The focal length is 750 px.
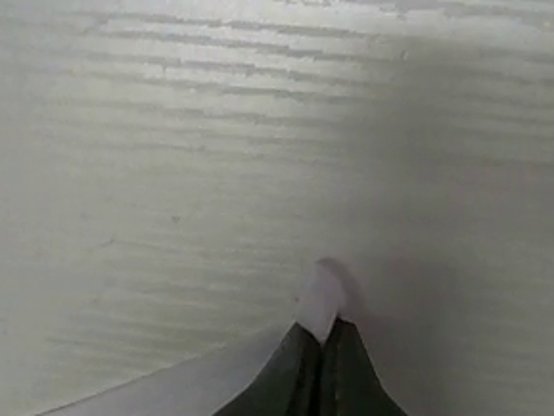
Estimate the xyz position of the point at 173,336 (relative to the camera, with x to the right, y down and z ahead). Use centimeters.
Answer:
(-2.1, 2.6, 15.5)

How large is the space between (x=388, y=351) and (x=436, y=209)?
0.030 m

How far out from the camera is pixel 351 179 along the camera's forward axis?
0.478 feet

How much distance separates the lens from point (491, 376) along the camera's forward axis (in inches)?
5.79

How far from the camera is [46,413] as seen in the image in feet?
0.530

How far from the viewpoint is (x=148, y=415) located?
158 millimetres

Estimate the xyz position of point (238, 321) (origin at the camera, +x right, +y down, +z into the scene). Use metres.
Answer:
(-0.007, 0.023, 0.153)

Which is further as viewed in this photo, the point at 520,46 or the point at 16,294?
the point at 16,294

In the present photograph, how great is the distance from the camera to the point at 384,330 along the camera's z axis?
0.149m

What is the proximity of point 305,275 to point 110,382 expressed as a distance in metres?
0.047

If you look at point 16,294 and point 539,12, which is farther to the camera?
point 16,294

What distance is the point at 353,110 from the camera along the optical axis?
0.471ft

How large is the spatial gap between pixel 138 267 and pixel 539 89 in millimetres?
86

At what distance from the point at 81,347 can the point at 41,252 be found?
0.070 feet

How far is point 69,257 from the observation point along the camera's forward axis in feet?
0.511

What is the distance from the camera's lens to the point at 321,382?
11.2cm

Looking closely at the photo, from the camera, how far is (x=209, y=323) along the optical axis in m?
0.154

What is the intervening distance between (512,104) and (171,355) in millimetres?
84

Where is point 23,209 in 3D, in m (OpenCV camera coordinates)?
(-0.050, 0.001, 0.156)
